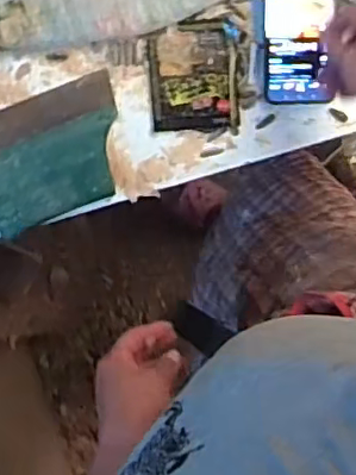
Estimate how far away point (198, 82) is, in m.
0.713
